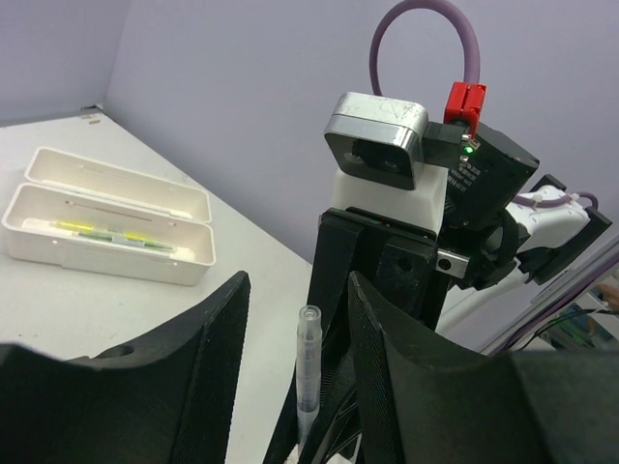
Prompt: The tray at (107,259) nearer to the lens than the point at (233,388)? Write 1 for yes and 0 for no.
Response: 0

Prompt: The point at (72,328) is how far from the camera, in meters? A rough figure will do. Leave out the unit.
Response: 0.46

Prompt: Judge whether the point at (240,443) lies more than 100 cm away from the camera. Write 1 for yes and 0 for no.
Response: 0

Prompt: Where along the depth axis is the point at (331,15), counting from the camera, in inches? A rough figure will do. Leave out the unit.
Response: 26

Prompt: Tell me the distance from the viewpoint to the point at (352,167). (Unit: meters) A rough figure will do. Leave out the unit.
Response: 0.19

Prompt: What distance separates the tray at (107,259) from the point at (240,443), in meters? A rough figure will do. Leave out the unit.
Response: 0.30

